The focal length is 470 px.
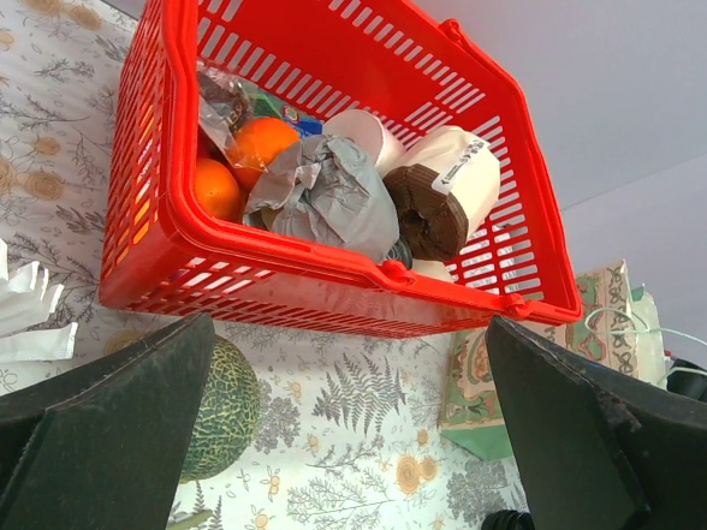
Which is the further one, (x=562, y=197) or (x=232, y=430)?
(x=562, y=197)

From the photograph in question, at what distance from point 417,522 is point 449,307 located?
32.7cm

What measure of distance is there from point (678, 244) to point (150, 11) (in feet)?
2.806

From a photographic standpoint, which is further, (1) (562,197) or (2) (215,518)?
(1) (562,197)

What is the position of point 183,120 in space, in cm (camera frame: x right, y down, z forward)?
(-8.3, -7.0, 22.9)

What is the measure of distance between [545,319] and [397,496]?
28.4cm

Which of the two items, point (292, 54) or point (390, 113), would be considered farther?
point (390, 113)

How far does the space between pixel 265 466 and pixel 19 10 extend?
489mm

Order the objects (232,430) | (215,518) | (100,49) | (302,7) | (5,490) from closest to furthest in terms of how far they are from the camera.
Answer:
(5,490) < (232,430) < (215,518) < (302,7) < (100,49)

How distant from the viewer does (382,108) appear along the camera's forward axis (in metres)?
0.588

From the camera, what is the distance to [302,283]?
318mm

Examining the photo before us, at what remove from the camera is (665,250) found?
81.3 centimetres

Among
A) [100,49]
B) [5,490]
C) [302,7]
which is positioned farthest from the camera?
[100,49]

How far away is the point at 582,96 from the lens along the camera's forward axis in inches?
26.85

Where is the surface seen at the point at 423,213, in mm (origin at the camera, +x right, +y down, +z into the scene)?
(75, -55, 502)

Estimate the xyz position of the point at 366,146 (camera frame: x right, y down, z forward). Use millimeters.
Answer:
(14, -136, 541)

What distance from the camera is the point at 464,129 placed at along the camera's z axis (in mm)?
629

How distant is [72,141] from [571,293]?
0.515m

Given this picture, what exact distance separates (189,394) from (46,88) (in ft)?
1.411

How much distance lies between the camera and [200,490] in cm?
40.7

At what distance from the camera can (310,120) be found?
56.8cm

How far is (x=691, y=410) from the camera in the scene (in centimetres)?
7.6

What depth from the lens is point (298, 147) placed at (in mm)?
420
